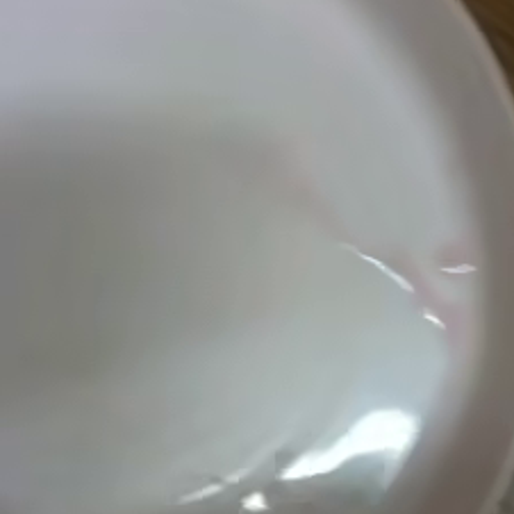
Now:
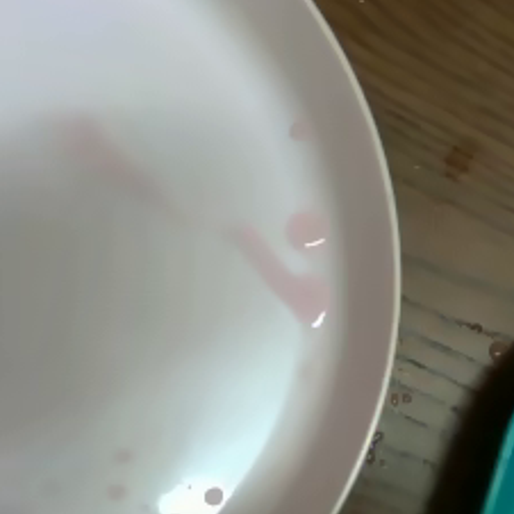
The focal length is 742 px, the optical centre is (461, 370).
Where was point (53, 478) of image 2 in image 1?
[210, 473]
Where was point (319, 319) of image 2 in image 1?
[462, 343]
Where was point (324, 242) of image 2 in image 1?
[471, 270]
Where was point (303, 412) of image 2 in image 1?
[440, 429]
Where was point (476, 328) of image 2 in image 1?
out of view
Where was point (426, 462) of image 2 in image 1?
out of view
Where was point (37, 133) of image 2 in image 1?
[221, 149]
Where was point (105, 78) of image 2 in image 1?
[285, 103]
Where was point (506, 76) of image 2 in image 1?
out of view
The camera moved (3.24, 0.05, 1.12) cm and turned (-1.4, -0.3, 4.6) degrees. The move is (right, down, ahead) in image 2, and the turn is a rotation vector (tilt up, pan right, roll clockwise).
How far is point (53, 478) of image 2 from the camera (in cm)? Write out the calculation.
Match in image 1: (210, 473)
Lens distortion: small
Corrected for the turn = (210, 473) rotated by (1.4, 0.3, -4.6) degrees = (223, 474)
Disparity in x = 223 - 53 = 170 px
Pixels from centre = 223 - 461 = -238 px
Depth = (focal length × move right - pixels from centre × move ahead) / disparity = (742 × 3.24 - (-238) × 1.12) / 170 = (2404.08 - (-266.56)) / 170 = 2670.64 / 170 = 15.7 cm
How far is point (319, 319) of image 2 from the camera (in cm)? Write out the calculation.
Match in image 1: (462, 343)
Lens distortion: small
Corrected for the turn = (462, 343) rotated by (1.4, 0.3, -4.6) degrees = (463, 325)
Disparity in x = 463 - 319 = 144 px
Pixels from centre = 463 - 461 = 2 px
Depth = (focal length × move right - pixels from centre × move ahead) / disparity = (742 × 3.24 - 2 × 1.12) / 144 = (2404.08 - 2.24) / 144 = 2401.84 / 144 = 16.7 cm
